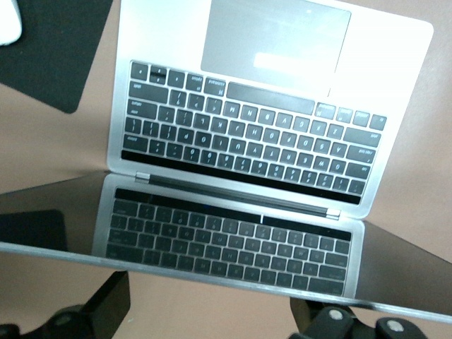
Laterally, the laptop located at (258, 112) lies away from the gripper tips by 4.1cm right.
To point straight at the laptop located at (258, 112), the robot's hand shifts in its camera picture up.
